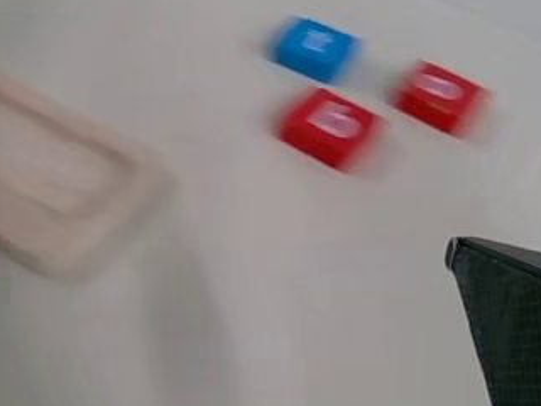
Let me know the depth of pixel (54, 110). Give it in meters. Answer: 0.247
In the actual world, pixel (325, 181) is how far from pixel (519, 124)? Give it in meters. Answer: 0.102
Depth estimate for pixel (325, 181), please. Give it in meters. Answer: 0.251
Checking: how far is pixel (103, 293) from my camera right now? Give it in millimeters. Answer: 197
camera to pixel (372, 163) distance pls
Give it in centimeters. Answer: 26.4
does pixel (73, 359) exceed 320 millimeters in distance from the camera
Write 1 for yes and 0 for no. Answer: 0
